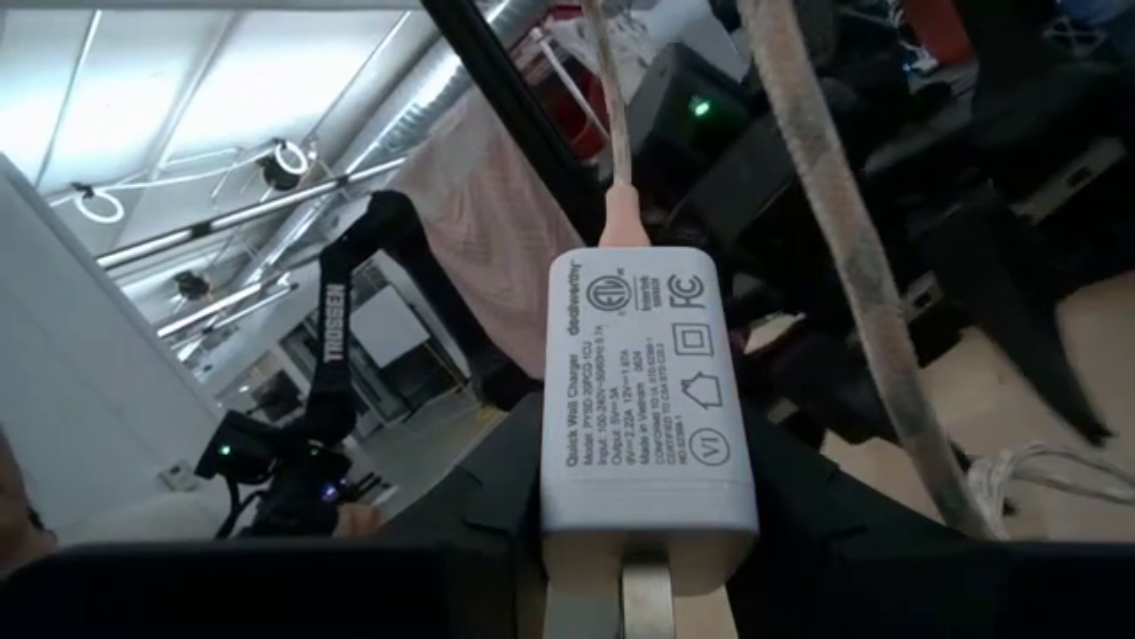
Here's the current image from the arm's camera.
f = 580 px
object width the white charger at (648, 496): 0.026 meters
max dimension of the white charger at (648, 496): 0.043 meters
